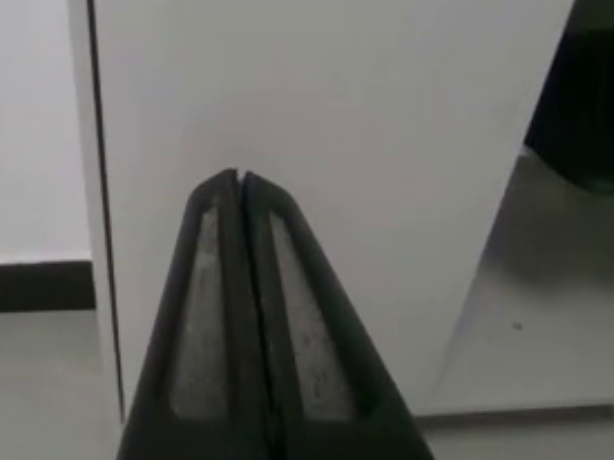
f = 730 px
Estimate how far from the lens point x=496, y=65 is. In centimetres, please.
Point x=496, y=65 sits about 39.9 centimetres away.
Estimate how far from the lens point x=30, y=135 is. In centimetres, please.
Its depth is about 66.7 centimetres.
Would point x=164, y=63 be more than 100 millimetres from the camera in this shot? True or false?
True.
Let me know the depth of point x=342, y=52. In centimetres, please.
I'd say 36.9 centimetres.
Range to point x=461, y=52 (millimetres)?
Point x=461, y=52 sits about 387 millimetres away.
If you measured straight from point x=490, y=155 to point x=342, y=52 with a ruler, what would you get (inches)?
Looks like 4.6 inches.
